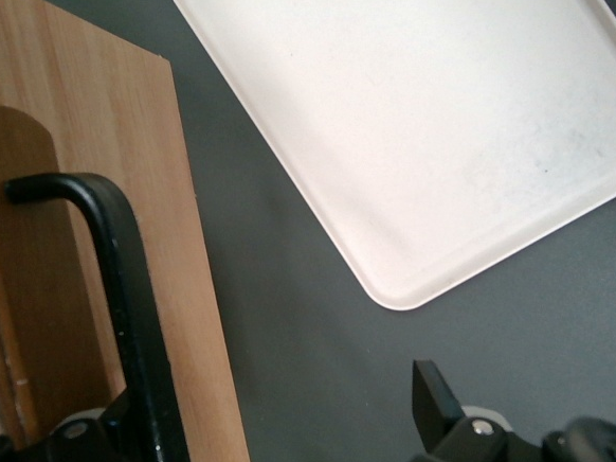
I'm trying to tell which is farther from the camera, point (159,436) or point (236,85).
The more distant is point (236,85).
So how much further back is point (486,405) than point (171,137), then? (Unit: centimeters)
Depth difference is 15.1cm.
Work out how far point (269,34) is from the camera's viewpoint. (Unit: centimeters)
Maybe 35.8cm.
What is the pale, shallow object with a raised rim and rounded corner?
A tray
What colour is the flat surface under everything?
Dark grey
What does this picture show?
A pale tray with rounded corners lies on a dark grey surface, next to a wooden object and some black metal or plastic parts at the edges.
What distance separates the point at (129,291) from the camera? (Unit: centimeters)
That's 10.9cm.
